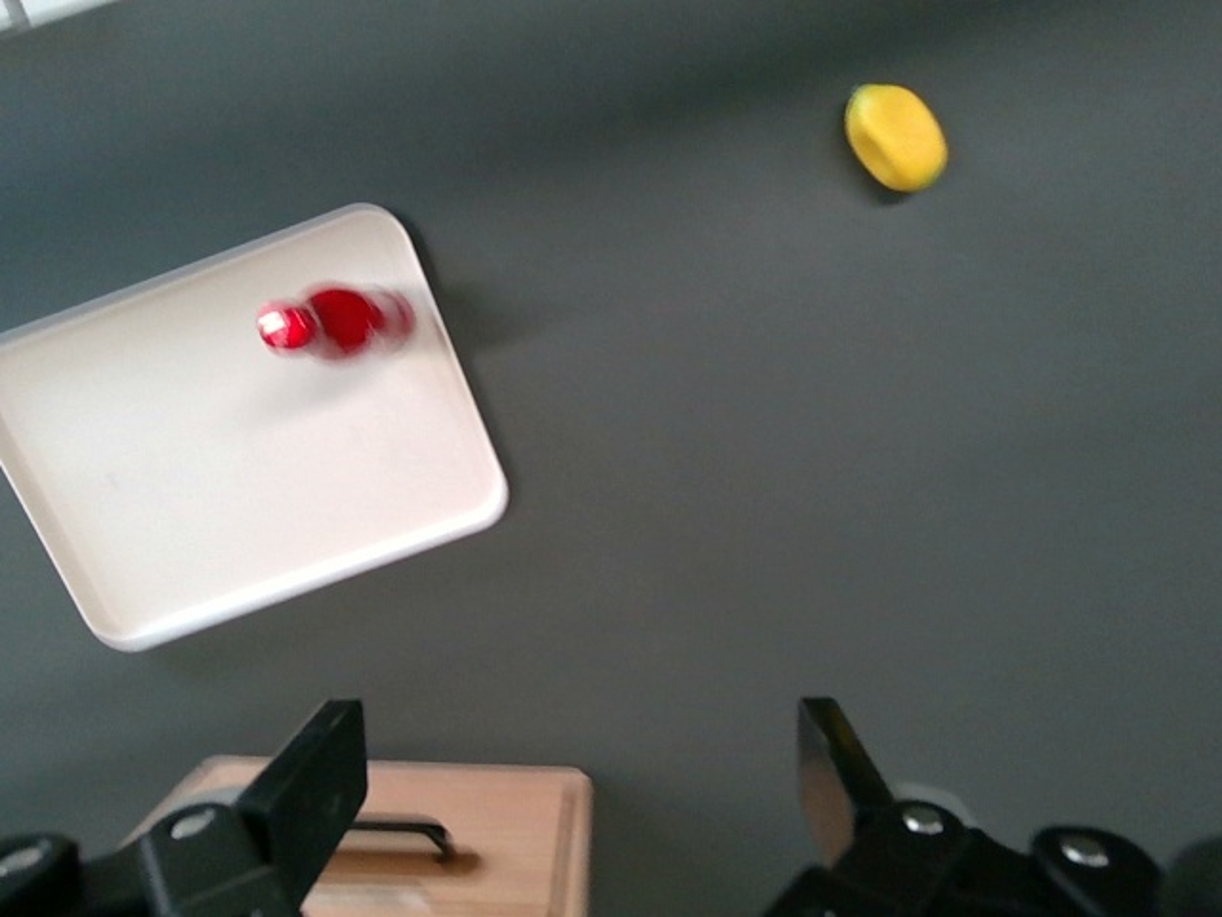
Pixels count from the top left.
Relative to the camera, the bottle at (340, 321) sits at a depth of 17.8 inches.
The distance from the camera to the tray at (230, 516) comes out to 23.6 inches.
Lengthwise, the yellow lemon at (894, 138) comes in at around 3.5 inches.
